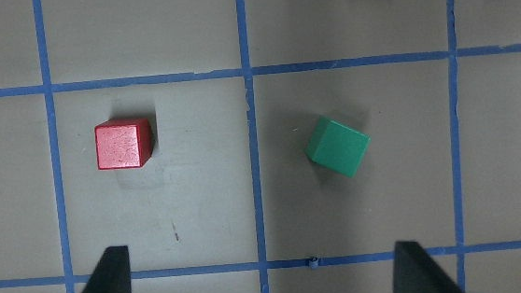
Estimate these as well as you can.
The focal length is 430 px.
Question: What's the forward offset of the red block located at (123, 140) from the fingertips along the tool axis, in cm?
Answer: 30.6 cm from the fingertips.

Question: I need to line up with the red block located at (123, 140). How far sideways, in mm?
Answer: From here, 124 mm left.

